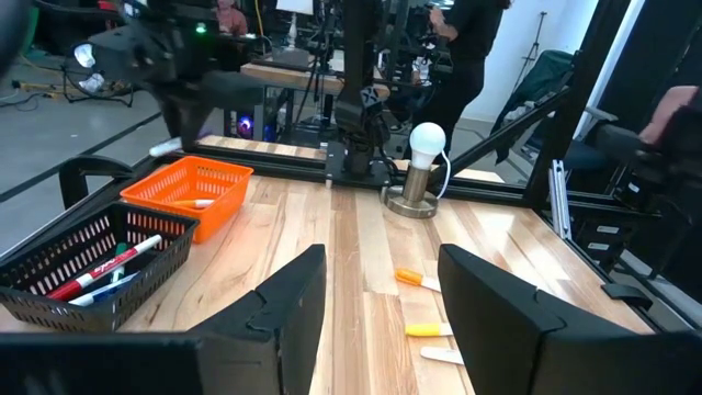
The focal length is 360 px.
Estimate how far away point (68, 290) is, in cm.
33.9
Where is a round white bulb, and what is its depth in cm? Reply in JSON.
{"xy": [428, 137], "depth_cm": 57.0}
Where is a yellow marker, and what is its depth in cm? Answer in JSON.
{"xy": [422, 329], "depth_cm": 37.3}
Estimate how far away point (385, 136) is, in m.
0.63
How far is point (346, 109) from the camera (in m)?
0.61
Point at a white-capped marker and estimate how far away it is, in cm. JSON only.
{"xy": [434, 352], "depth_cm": 35.2}
